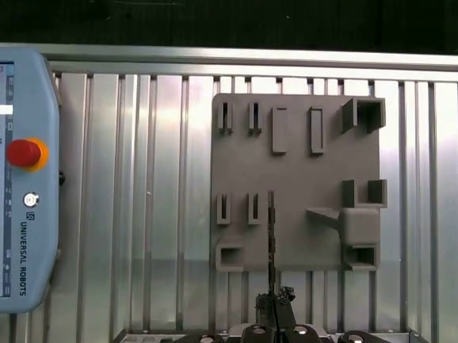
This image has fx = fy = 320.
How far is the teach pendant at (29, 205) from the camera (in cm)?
35.3
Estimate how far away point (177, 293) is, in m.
0.38
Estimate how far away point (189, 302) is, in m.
0.38
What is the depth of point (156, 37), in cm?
120.5
